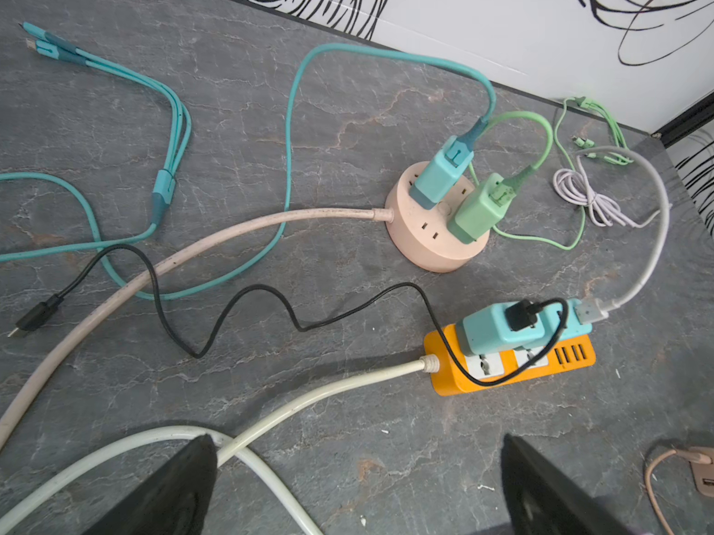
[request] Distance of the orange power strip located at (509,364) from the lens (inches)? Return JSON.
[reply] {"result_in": 9.7}
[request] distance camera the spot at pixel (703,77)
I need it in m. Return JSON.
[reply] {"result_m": 0.517}
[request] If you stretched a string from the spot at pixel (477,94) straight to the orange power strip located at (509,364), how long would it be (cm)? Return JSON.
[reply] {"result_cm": 35.5}
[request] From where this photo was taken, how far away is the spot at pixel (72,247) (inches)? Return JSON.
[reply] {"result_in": 7.3}
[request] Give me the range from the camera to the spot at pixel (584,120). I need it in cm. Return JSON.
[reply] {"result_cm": 50.5}
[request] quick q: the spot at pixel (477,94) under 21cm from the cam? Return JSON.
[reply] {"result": false}
